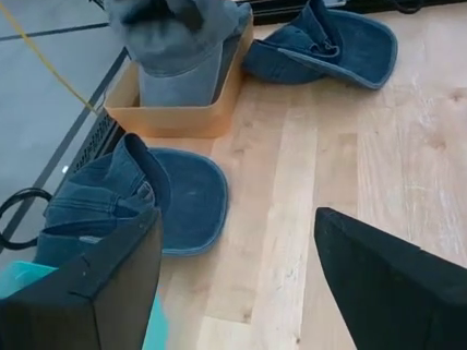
The vertical direction in the picture that takes the stitched brim located at x=194, y=218 to the grey cloth located at x=180, y=57 is up.
In the image, the sideways direction toward the grey cloth located at x=180, y=57 for the gripper is left.
Relative to the stitched brim located at x=194, y=218, the gripper is on the right.
